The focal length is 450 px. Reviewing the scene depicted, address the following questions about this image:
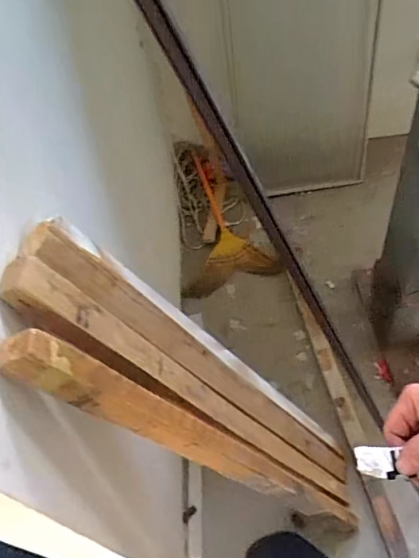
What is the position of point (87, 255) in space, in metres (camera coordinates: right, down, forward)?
(-0.163, -0.032, 0.622)

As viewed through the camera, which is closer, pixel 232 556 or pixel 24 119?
pixel 24 119

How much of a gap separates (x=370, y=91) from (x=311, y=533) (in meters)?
1.779

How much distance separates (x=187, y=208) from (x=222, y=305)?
0.745m

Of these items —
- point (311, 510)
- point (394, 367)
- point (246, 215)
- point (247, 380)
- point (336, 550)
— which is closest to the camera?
point (247, 380)

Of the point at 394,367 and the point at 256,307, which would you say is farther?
the point at 256,307

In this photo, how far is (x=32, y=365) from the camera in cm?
49.8

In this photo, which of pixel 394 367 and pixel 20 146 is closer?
pixel 20 146

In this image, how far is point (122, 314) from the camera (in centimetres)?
66.9

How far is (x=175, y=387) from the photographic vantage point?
0.730 meters

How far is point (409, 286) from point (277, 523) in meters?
0.824

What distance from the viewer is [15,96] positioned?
2.006 feet

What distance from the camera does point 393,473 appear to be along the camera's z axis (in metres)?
0.443

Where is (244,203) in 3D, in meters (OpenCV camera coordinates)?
(0.166, -0.352, 2.083)

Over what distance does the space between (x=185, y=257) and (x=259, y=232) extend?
1.291ft

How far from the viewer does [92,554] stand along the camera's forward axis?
2.689 feet

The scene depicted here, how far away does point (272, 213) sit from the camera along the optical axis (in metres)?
2.088

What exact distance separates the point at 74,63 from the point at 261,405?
2.524ft

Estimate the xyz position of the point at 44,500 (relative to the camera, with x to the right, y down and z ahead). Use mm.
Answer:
(-197, 266, 574)

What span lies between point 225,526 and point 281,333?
2.316 feet

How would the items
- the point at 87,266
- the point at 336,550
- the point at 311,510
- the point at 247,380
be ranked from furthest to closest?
1. the point at 336,550
2. the point at 311,510
3. the point at 247,380
4. the point at 87,266

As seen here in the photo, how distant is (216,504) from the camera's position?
137.6cm

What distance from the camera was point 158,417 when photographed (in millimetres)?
676
